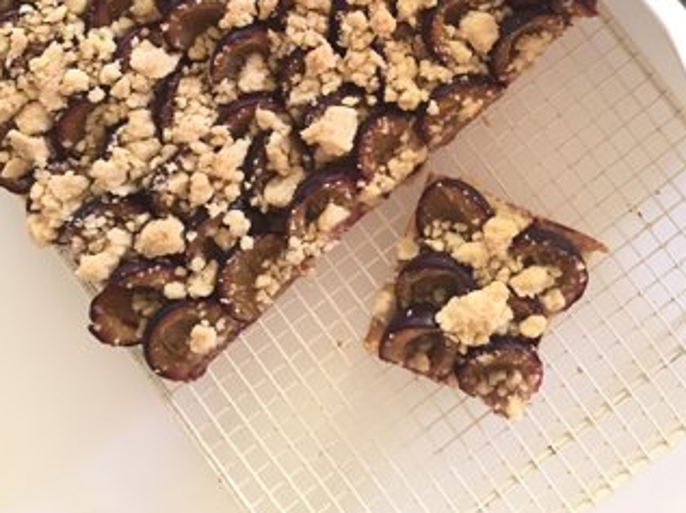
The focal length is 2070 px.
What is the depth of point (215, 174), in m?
0.904
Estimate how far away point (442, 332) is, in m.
0.914
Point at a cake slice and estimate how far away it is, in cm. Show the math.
Pixel: (479, 293)
Edges: (444, 382), (511, 206)
Apparent size = sqrt((511 - 444)^2 + (382 - 206)^2) = 188 px
Physical size: about 8.3 cm
Distance from the camera = focal length * physical size / apparent size = 2070 * 8.3 / 188 = 91.4 cm
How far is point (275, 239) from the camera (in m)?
0.911
